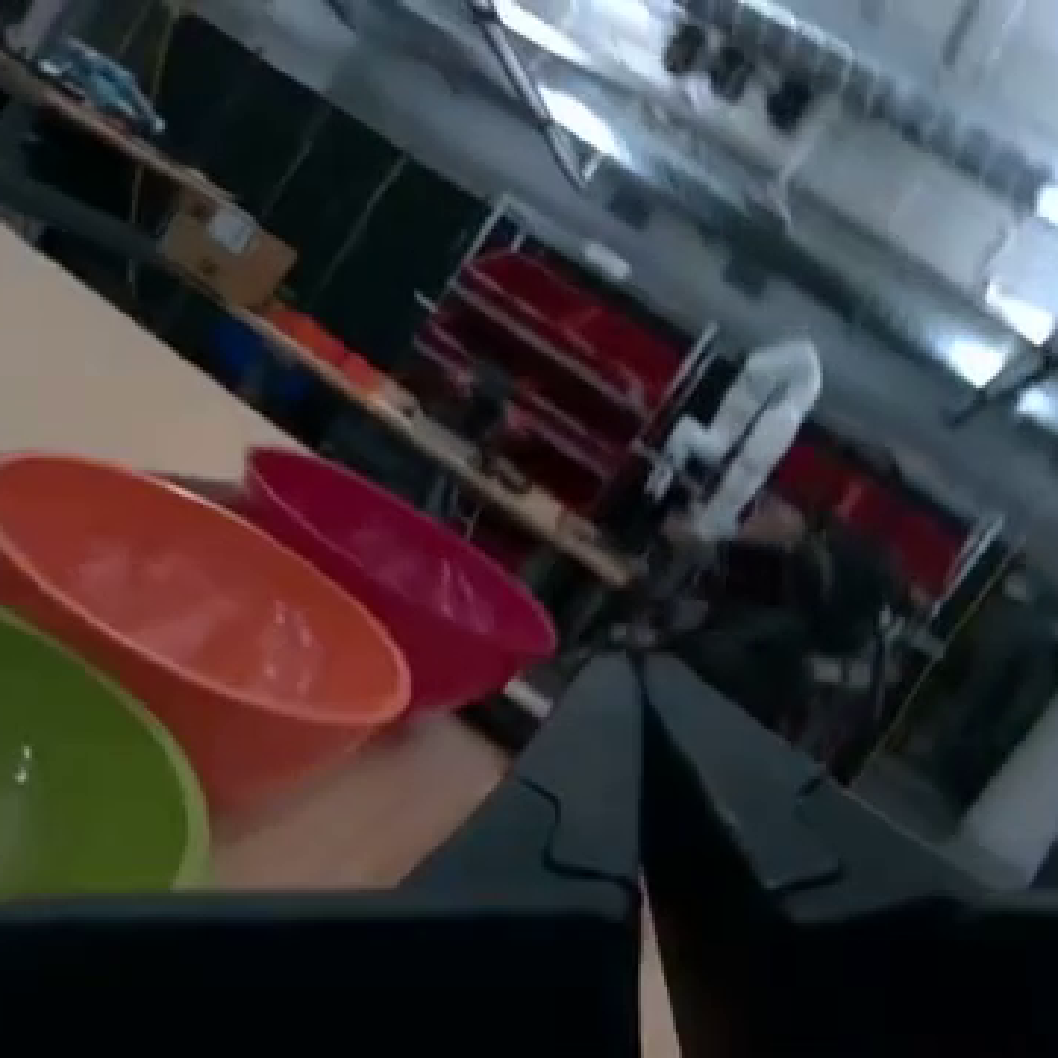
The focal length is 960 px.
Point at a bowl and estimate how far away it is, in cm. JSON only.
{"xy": [166, 589], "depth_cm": 51.5}
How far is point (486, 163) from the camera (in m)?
4.47
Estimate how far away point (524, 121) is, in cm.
446.3
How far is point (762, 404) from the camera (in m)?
2.91
